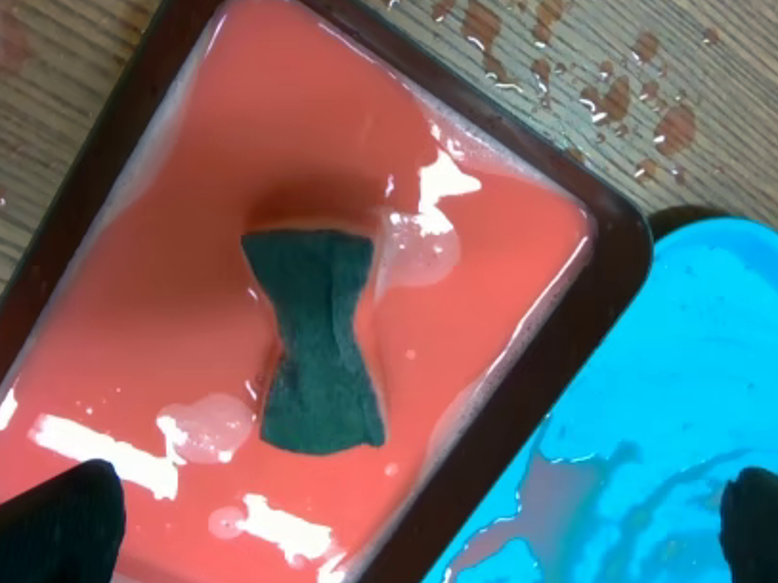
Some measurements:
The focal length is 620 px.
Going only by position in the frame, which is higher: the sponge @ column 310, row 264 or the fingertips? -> The sponge @ column 310, row 264
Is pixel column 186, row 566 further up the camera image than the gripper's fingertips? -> No
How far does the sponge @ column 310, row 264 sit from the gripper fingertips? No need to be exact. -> Approximately 5 inches
